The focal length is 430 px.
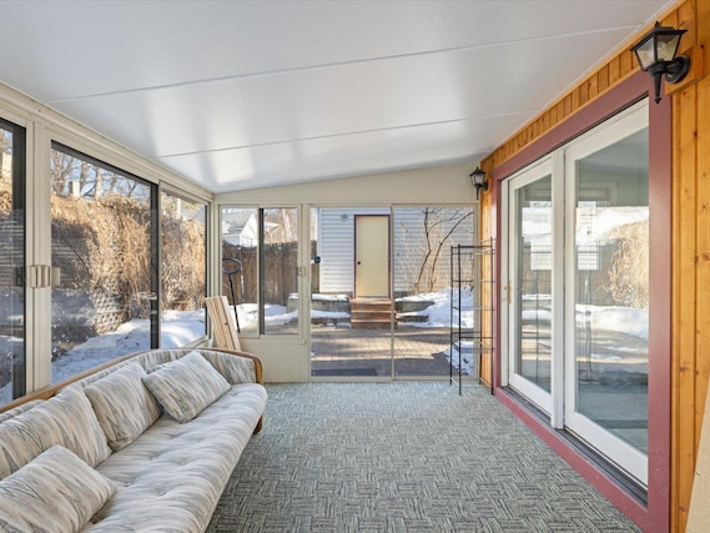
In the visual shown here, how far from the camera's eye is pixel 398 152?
4.16 m

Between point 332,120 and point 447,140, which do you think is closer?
point 332,120

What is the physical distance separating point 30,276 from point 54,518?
1.28m

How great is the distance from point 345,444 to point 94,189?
8.45 ft

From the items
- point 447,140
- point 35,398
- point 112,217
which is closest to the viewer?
point 35,398

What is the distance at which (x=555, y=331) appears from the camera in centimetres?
330

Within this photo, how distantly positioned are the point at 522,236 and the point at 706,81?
2.39 meters

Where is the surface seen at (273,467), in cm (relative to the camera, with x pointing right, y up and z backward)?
(-55, -135, -290)

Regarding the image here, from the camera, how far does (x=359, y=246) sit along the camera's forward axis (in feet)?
17.3

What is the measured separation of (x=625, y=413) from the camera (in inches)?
105

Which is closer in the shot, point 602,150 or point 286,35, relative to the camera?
point 286,35

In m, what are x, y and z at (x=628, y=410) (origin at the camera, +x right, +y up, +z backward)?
(1.64, -0.86, -2.63)

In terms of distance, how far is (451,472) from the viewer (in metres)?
2.85

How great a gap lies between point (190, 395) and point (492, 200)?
3.55 meters

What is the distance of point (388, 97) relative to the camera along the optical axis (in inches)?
107

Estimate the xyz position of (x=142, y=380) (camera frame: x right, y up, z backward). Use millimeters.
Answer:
(-1385, -741, -2794)

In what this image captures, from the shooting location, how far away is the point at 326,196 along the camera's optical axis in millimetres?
5084

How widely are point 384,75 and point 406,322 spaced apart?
11.0 feet

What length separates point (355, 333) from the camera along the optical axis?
5341 millimetres

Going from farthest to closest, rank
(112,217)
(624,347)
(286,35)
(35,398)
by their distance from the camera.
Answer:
1. (112,217)
2. (624,347)
3. (35,398)
4. (286,35)

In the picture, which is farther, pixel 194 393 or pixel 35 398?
pixel 194 393

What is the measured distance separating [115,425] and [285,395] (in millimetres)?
2358

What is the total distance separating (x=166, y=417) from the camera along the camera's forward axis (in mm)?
2803
